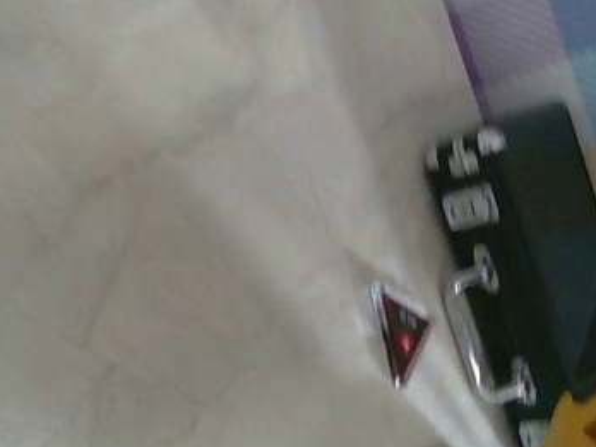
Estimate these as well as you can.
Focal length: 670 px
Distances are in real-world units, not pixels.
Find the distance between pixel (45, 381) and pixel (238, 441). Answer in a sentence.
=> It comes to 4.4 inches.
Does pixel (221, 202) sit beyond the 9 inches mark from the camera? Yes or no?
=> Yes
Need depth of pixel (233, 149) from the camera. Tell me briefly.
=> Close to 15.1 inches.
What's the difference between how far pixel (492, 50) is and how far pixel (310, 233) is from the camera? Tell me briefly.
=> by 10.9 inches
